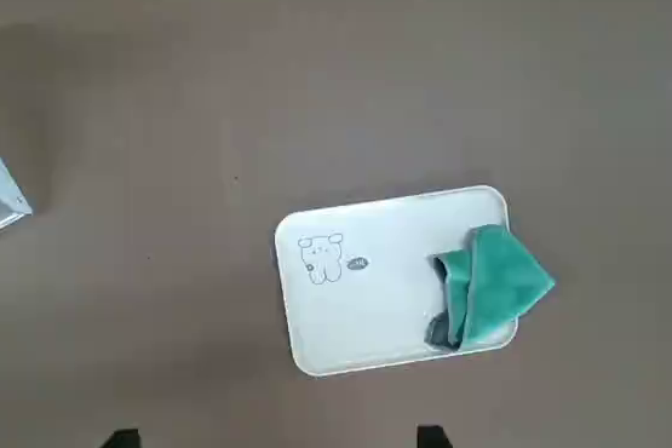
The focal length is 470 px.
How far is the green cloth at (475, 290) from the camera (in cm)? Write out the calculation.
Actual size: about 11.3 cm
Edge pixels: (448, 252), (500, 325)
Size in pixels = sqrt((500 - 448)^2 + (325 - 252)^2) = 90 px
Distance = focal length * actual size / size in pixels = 470 * 11.3 / 90 = 59.0 cm
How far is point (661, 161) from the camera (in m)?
0.623
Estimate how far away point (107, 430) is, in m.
0.638
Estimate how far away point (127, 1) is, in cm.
58.1
